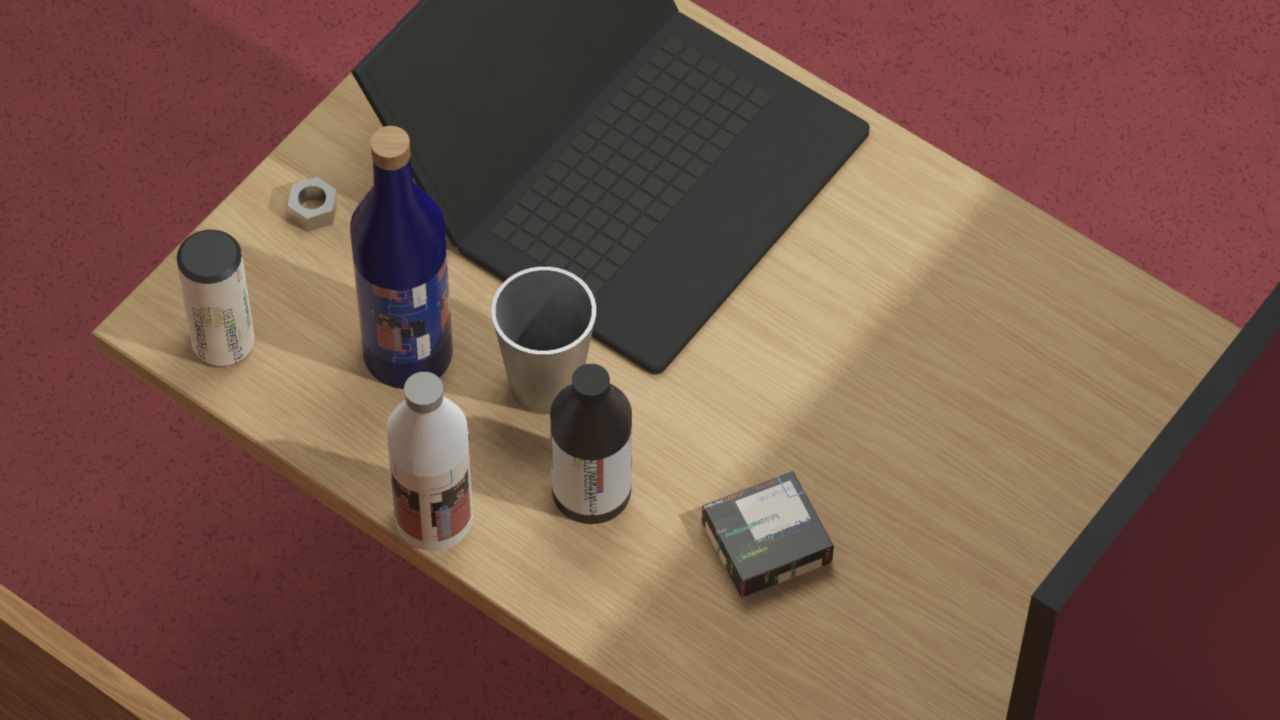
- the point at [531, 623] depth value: 10 feet.
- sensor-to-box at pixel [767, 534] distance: 10 feet.
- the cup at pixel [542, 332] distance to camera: 10 feet.
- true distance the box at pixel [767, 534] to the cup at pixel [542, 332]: 1 foot.
